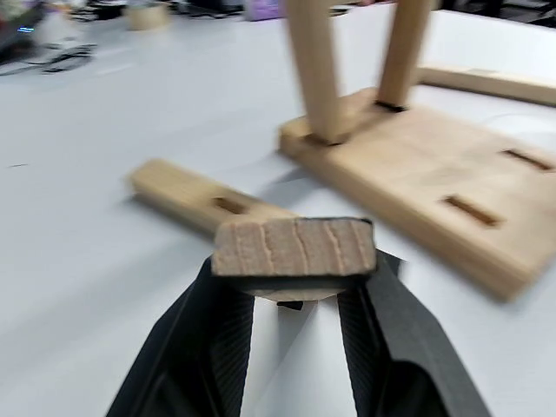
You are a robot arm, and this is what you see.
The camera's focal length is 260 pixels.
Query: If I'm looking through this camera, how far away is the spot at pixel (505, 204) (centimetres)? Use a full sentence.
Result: Looking through the camera, the spot at pixel (505, 204) is about 17.4 centimetres away.
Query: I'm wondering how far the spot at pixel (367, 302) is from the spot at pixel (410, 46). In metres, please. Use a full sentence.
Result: The spot at pixel (410, 46) and the spot at pixel (367, 302) sit about 0.253 metres from each other.
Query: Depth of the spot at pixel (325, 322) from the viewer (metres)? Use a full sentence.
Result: Measured from the camera, the spot at pixel (325, 322) is 0.145 metres away.
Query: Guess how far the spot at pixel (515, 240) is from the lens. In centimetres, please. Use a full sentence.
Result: The spot at pixel (515, 240) appears at a camera distance of 15.4 centimetres.
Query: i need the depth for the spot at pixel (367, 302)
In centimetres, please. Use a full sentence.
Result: The depth of the spot at pixel (367, 302) is 6.4 centimetres.
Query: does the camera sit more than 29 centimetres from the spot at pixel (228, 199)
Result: no
